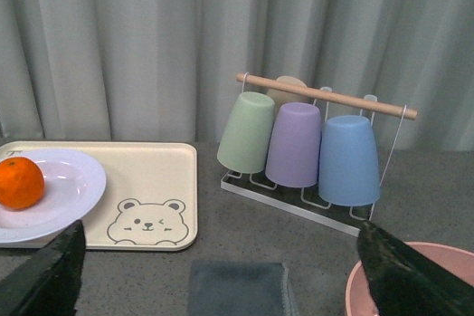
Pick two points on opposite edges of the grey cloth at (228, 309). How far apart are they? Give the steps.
Actual size: about 12.2 cm
Endpoints: (188, 309), (297, 311)
Size in the image = sqrt((297 - 188)^2 + (311 - 309)^2) = 109 px
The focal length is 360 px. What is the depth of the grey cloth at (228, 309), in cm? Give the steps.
Depth = focal length * actual size / size in the image = 360 * 12.2 / 109 = 40.3 cm
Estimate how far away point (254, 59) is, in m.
0.676
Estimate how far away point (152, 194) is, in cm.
59.6
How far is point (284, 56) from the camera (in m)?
0.676
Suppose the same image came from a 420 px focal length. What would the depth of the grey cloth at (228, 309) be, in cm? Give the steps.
Depth = focal length * actual size / size in the image = 420 * 12.2 / 109 = 47.0 cm
